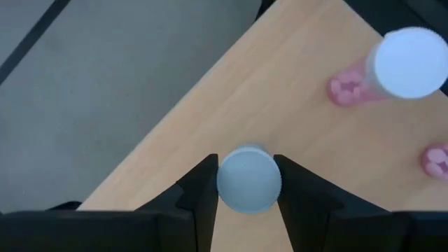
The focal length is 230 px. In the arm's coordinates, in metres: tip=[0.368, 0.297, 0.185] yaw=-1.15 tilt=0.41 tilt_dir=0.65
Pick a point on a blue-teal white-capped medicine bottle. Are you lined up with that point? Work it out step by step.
Blue-teal white-capped medicine bottle: pixel (248, 179)
Going straight down, the gripper lands at: (246, 167)
Error right in the image ≈ 0.001 m
Error up in the image ≈ -0.001 m
Image right, in the arm's axes = (cos(yaw), sin(yaw)) = (cos(-1.15), sin(-1.15)) = (0.408, -0.913)
Image up, in the arm's axes = (-sin(yaw), cos(yaw)) = (0.913, 0.408)
Move = error right · image right + error up · image up = 0.001 · (0.408, -0.913) + (-0.001) · (0.913, 0.408) = (-0.001, -0.001) m
Goal = tip + move = (0.368, 0.297) + (-0.001, -0.001) = (0.367, 0.296) m
Length of the move = √((-0.001)² + (-0.001)²) = 0.001 m
Lined up (within 0.02 m)? 0.001 < 0.02, so yes
